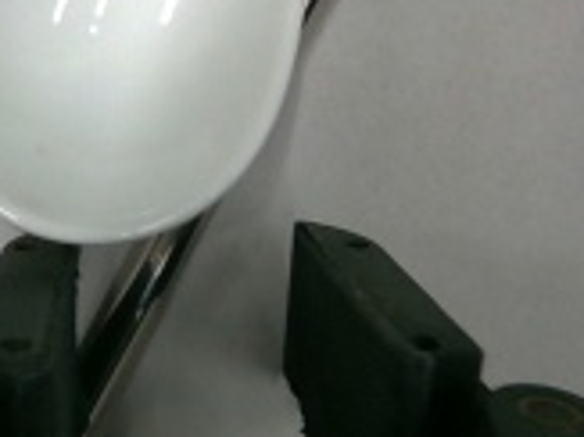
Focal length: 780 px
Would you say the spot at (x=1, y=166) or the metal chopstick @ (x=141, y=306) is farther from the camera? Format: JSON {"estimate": "metal chopstick @ (x=141, y=306)"}
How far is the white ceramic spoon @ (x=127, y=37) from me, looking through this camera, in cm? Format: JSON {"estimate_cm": 10.0}
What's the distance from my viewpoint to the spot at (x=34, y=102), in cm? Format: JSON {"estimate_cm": 9.4}
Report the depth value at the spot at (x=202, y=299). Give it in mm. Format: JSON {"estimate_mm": 110}
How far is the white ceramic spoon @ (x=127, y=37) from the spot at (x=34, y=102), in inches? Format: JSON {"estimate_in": 0.6}
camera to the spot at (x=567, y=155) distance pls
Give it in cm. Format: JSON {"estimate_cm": 12.0}
